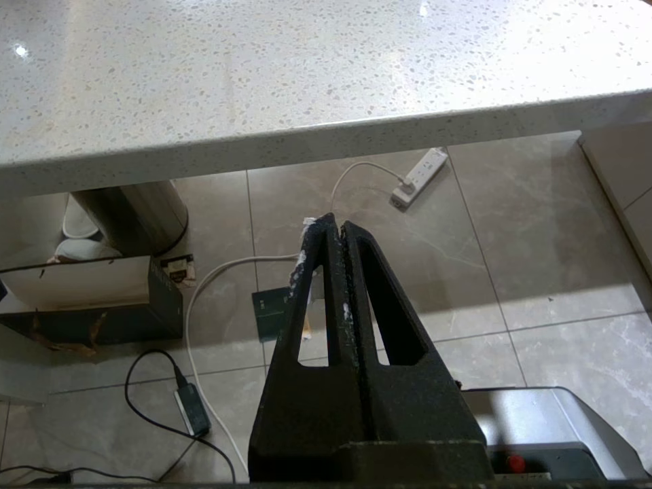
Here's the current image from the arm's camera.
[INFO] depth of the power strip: 1264 millimetres
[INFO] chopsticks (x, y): not in frame
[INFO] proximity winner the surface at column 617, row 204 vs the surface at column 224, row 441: the surface at column 224, row 441
